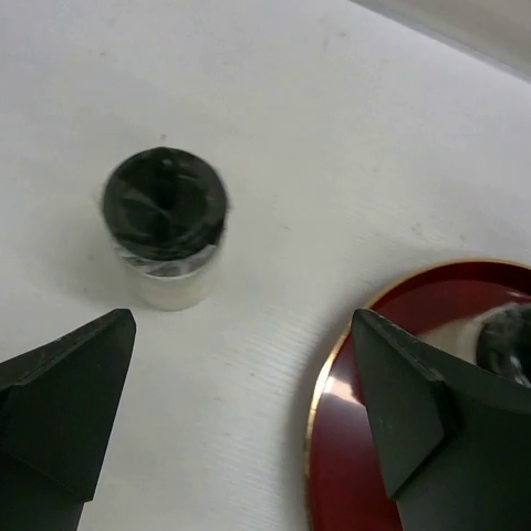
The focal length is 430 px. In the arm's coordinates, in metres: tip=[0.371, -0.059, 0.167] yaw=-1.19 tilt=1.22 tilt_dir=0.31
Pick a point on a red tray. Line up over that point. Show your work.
Red tray: pixel (347, 498)
Going straight down, the gripper lands at: (203, 369)
Gap right in the picture ≈ 0.099 m
Gap up in the picture ≈ -0.084 m
Picture right, in the arm's axes = (cos(yaw), sin(yaw)) = (cos(-1.19), sin(-1.19)) = (0.372, -0.928)
Picture up, in the arm's axes = (-sin(yaw), cos(yaw)) = (0.928, 0.372)
Move = gap right × picture right + gap up × picture up = 0.099 × (0.372, -0.928) + (-0.084) × (0.928, 0.372) = (-0.041, -0.123) m
New position = tip + move = (0.371, -0.059) + (-0.041, -0.123) = (0.330, -0.182) m
Length of the move = √((-0.041)² + (-0.123)²) = 0.130 m
Lined up before the move (within 0.02 m)? 0.130 ≥ 0.02, so no
